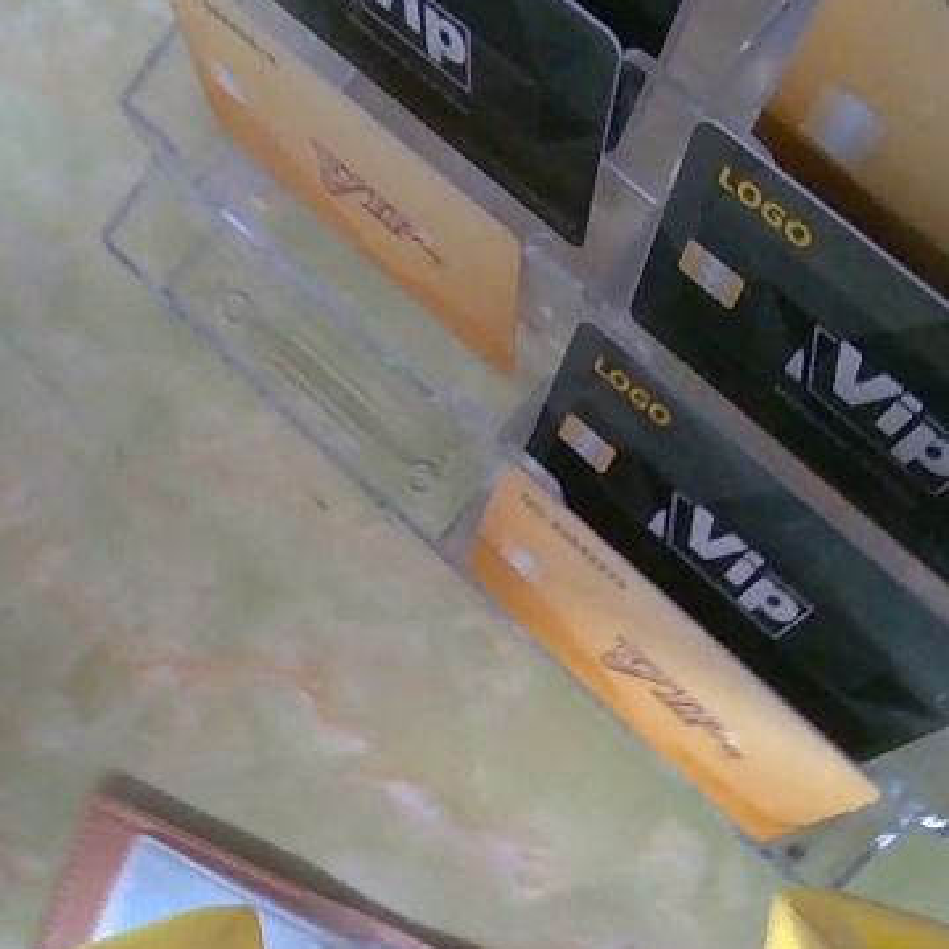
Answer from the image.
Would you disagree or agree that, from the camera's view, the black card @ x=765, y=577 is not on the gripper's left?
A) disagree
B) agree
B) agree

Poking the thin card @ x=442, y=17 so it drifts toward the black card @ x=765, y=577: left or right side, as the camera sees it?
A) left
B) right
A) left

